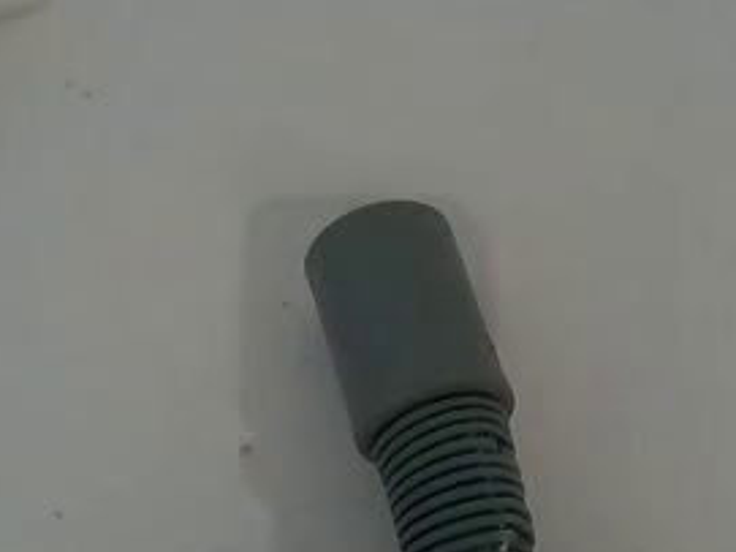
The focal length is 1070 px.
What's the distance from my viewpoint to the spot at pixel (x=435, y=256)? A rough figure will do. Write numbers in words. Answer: Nineteen centimetres
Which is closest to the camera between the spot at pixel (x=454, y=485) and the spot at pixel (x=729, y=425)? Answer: The spot at pixel (x=454, y=485)
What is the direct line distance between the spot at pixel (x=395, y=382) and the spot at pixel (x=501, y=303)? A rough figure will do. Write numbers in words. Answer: Four centimetres
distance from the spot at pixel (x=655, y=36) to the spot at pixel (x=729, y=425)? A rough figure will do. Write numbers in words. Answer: Nine centimetres
